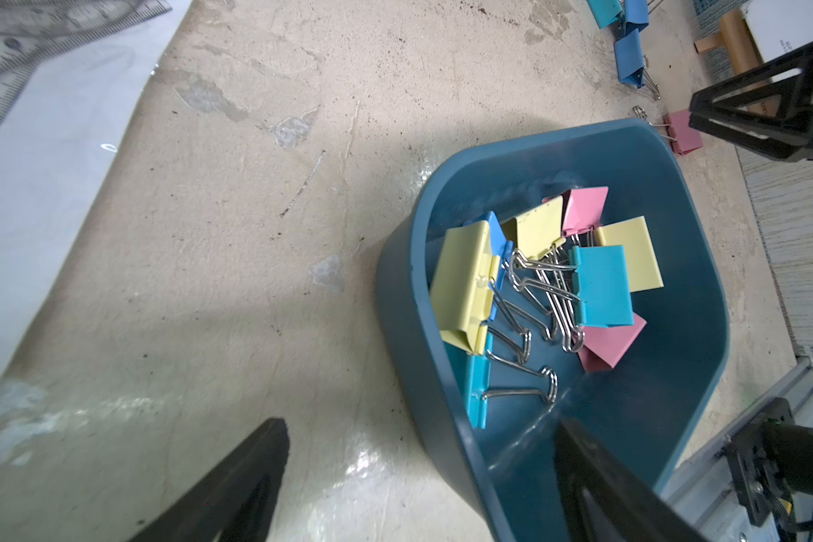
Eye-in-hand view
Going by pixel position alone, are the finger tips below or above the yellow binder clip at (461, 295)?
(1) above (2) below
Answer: 2
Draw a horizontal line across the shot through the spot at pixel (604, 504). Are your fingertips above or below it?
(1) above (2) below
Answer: 1
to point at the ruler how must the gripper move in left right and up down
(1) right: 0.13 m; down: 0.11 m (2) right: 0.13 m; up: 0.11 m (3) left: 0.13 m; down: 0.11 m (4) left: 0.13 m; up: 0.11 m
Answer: 4
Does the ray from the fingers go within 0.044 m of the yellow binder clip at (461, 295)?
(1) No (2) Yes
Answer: 2
